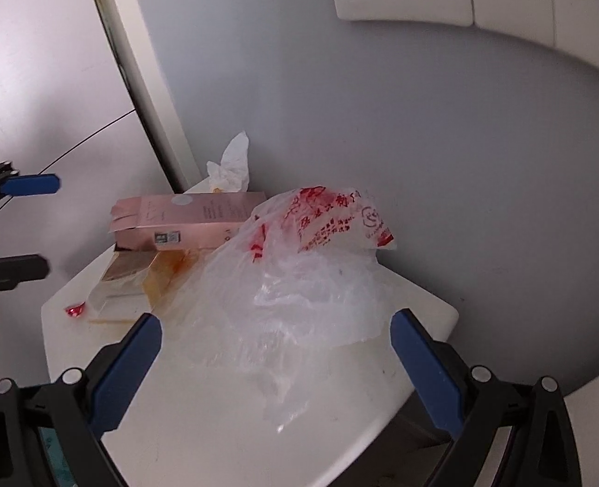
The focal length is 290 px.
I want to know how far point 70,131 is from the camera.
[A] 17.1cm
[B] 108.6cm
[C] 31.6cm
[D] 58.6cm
C
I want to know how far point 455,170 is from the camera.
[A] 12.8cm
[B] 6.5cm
A
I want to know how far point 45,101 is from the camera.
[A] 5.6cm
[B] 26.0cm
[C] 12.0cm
B
